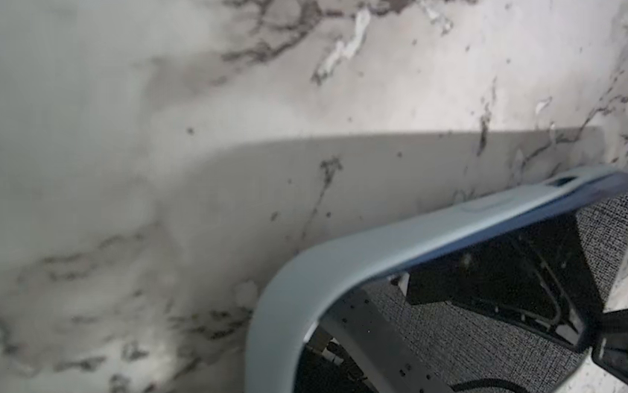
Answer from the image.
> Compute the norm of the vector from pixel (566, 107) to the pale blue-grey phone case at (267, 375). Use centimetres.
About 12 centimeters
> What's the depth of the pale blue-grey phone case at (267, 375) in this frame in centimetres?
About 7 centimeters
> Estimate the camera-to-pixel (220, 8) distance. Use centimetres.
About 7 centimeters
